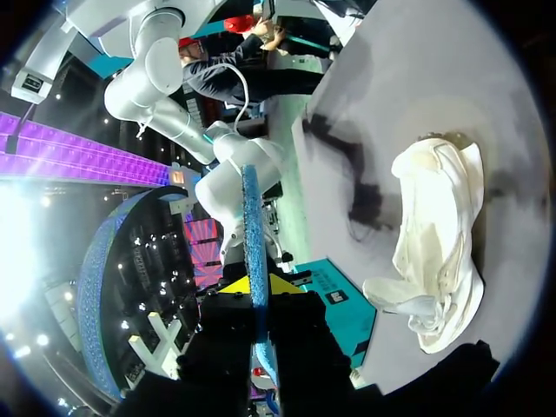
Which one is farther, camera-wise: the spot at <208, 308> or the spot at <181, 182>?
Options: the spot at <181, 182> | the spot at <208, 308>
the spot at <181, 182>
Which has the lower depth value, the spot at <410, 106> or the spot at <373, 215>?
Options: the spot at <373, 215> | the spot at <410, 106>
the spot at <410, 106>
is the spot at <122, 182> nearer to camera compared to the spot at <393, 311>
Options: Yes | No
No
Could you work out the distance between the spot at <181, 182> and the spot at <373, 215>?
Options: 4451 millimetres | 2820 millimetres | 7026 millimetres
7026 millimetres
